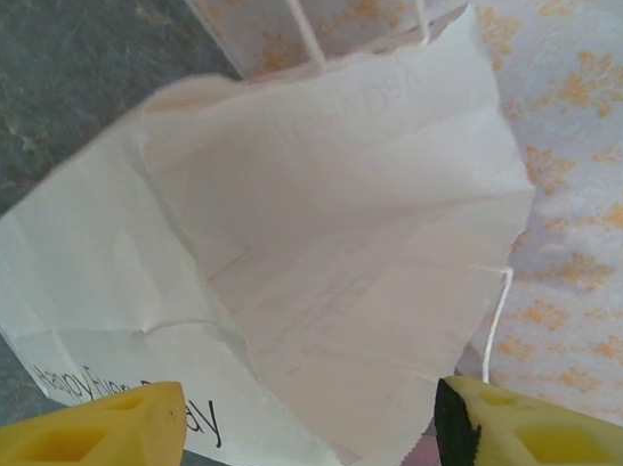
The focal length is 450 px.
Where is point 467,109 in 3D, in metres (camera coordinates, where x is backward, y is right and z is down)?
(-0.228, 0.079, -0.062)

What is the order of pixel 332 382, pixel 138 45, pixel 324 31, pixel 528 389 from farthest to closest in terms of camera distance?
pixel 528 389, pixel 324 31, pixel 138 45, pixel 332 382

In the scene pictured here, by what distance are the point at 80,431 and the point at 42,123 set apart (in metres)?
0.321

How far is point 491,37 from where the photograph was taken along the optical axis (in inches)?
14.63

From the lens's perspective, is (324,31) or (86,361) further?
(324,31)

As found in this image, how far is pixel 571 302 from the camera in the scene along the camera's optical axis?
0.535 metres

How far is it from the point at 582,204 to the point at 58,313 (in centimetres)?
45.6

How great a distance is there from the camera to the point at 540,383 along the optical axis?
671 millimetres

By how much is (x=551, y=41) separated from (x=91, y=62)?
36.8 centimetres

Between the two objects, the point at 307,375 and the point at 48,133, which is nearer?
the point at 307,375

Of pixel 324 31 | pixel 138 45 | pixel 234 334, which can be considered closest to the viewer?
pixel 234 334

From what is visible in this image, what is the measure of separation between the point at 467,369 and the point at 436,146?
0.580 meters

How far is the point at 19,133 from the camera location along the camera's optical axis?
0.313m

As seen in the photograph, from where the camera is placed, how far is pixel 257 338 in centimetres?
23.7

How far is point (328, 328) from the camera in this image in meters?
0.216

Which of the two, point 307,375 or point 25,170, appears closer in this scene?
point 307,375

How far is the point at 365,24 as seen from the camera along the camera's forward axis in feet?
1.340

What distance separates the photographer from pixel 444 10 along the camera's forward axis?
372 millimetres

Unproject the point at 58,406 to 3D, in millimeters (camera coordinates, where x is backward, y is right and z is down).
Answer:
(-305, -176, 121)

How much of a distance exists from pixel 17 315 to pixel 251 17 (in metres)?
0.354

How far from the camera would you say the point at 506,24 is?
36.1 centimetres

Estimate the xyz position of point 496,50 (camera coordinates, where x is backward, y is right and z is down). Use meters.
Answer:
(-0.378, 0.156, -0.153)

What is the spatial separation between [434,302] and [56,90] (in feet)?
1.033
